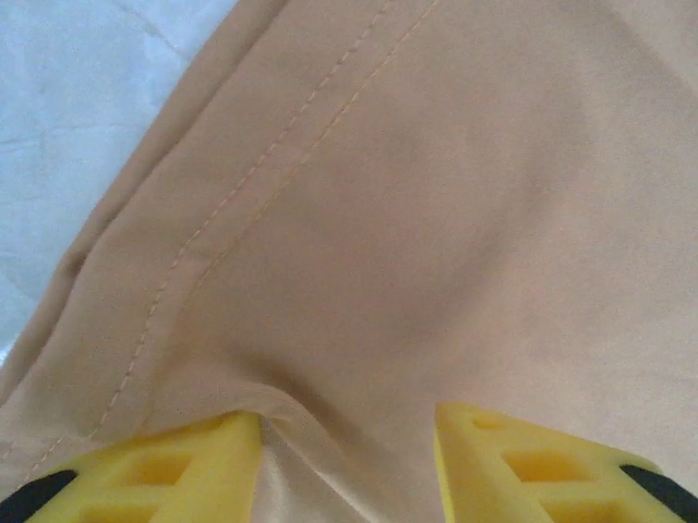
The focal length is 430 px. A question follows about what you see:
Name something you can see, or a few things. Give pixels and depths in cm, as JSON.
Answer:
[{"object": "stitched cloth", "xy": [413, 218], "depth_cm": 8.9}]

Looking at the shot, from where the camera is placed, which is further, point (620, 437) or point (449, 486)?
point (620, 437)

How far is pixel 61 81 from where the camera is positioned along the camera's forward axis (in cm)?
7.1

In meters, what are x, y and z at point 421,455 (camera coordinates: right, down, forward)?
(0.020, 0.049, 0.107)

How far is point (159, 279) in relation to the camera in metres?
0.079

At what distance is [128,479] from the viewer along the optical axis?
0.067 meters

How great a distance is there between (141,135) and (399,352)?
0.068 metres

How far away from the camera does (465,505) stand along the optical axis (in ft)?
0.240

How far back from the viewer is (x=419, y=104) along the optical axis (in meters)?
0.083

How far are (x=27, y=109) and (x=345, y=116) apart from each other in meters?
0.054

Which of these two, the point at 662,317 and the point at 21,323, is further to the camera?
the point at 662,317

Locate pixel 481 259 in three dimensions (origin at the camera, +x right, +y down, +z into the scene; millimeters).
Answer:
(31, -1, 94)

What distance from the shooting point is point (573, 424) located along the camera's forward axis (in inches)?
4.44

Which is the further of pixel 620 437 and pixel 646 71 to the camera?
pixel 620 437

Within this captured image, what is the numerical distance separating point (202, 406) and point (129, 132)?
53 mm

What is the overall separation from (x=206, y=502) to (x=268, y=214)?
0.163 feet

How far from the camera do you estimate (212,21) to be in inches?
2.87

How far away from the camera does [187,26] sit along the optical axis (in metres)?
0.072
